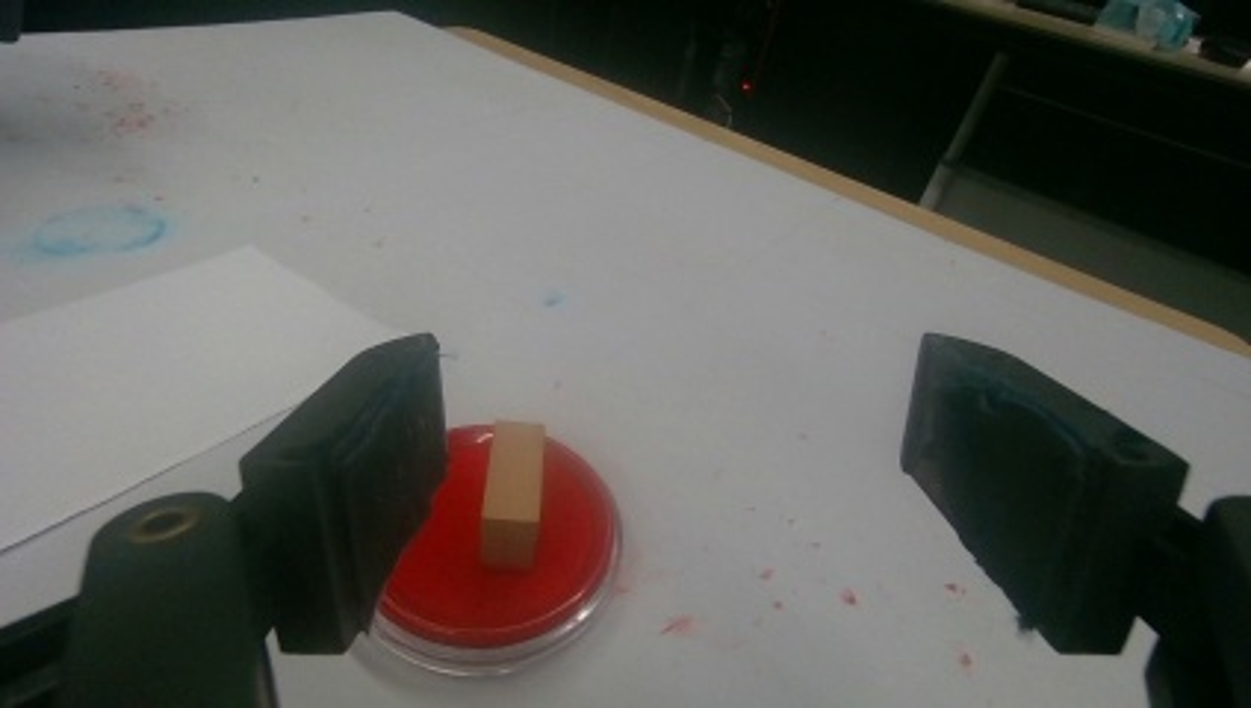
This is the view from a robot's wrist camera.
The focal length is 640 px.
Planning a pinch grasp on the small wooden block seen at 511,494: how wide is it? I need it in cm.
1.5 cm.

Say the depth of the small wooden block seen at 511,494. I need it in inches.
6.7 in.

